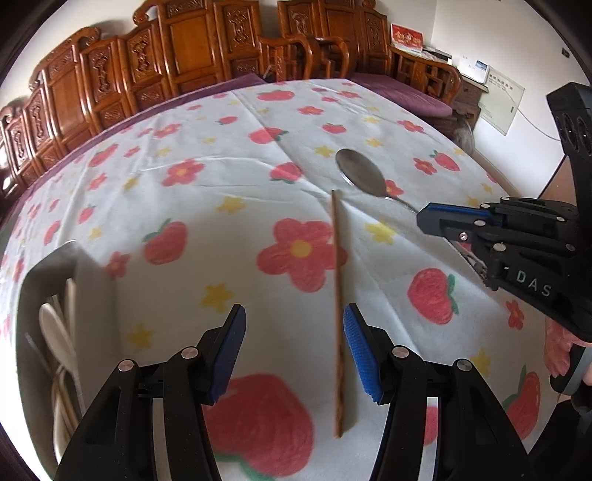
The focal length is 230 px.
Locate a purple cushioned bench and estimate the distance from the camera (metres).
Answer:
(407, 92), 0.741 metres

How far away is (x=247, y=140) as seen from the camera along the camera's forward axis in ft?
0.916

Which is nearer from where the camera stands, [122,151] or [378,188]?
[378,188]

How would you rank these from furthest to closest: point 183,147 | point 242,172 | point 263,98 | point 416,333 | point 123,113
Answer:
point 123,113, point 263,98, point 183,147, point 242,172, point 416,333

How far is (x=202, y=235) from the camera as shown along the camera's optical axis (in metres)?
0.190

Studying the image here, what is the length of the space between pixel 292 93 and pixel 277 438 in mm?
539

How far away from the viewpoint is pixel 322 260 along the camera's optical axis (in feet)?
0.581

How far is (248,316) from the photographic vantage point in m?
0.151

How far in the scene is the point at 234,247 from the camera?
0.183m

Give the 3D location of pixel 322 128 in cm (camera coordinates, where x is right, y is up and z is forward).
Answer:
(4.0, 18.1, 29.8)

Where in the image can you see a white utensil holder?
(48,281)

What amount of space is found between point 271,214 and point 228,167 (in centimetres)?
9.4

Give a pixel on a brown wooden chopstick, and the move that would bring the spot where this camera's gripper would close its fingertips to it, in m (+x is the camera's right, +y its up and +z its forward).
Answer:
(337,310), offset (0.030, -0.007, 0.024)

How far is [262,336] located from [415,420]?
0.379 feet

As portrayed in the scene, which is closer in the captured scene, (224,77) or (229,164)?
(229,164)

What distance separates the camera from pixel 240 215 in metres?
0.202

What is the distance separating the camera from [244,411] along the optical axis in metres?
0.116

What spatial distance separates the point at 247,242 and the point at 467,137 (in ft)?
5.695

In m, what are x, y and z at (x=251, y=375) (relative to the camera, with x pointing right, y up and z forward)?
(-0.028, -0.080, 0.129)

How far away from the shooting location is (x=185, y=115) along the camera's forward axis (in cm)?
35.4
